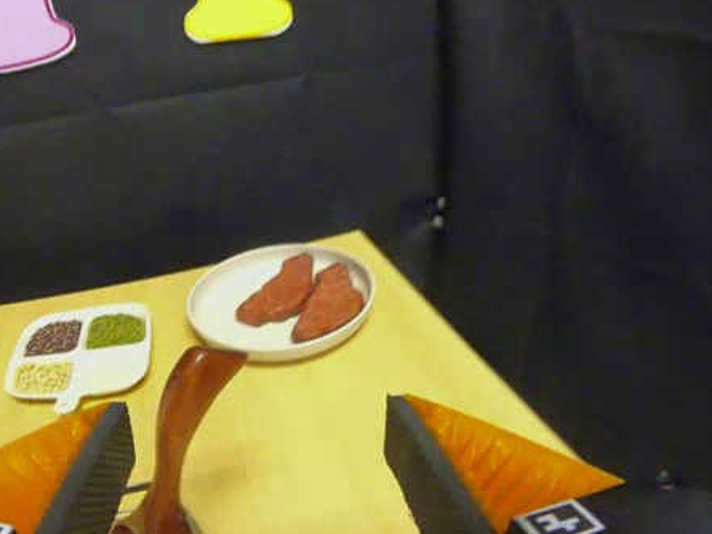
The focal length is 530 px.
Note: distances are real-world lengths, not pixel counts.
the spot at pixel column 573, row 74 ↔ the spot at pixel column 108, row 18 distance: 65 cm
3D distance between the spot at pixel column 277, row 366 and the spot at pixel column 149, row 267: 38 cm
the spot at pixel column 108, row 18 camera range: 53 cm
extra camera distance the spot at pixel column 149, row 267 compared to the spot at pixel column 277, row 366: 28 cm
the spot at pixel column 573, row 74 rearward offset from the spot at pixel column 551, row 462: 53 cm
